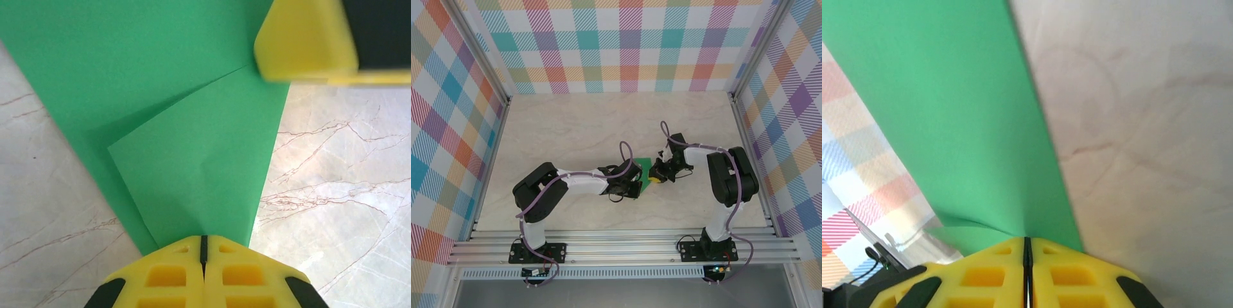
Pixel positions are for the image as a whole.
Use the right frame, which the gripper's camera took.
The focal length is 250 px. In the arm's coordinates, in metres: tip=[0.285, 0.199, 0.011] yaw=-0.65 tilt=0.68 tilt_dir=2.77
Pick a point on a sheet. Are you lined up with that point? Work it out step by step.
Sheet: pixel (950, 96)
Spot straight below the gripper: (1033, 244)
Offset right in the picture: about -0.030 m
Offset up in the picture: about 0.053 m
Picture right, in the arm's axes = (cos(yaw), sin(yaw)) = (cos(-0.65), sin(-0.65)) = (0.796, -0.605)
Picture up, in the arm's axes = (-sin(yaw), cos(yaw)) = (0.605, 0.796)
Move = offset right * picture right + offset up * picture up = -0.030 * (0.796, -0.605) + 0.053 * (0.605, 0.796) = (0.008, 0.060) m
New position = tip + move = (0.285, 0.199) + (0.008, 0.060) = (0.293, 0.259) m
Length of the move = sqrt(0.008^2 + 0.060^2) = 0.061 m
Lined up (within 0.02 m)? 0.061 >= 0.02, so no
